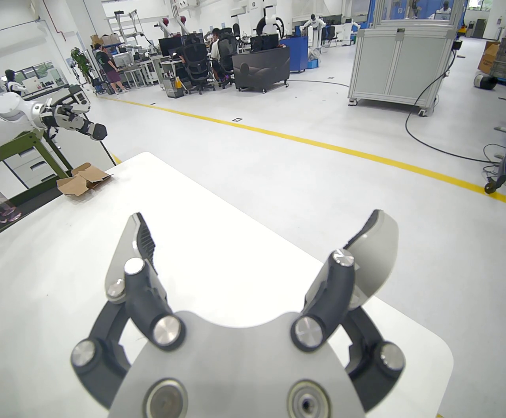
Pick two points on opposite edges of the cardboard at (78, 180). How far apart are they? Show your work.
Actual span ≈ 13.4 cm
Endpoints: (61, 192), (98, 169)
Apparent span = √((98 - 61)² + (192 - 169)²) = 44 px
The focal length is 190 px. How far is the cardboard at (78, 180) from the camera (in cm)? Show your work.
Depth = focal length · actual span / apparent span = 190 · 13.4 / 44 = 57.9 cm
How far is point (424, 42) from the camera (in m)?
1.51
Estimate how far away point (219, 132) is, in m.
2.33
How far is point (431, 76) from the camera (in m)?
1.64
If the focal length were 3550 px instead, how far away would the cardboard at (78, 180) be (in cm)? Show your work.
Depth = focal length · actual span / apparent span = 3550 · 13.4 / 44 = 1081.1 cm
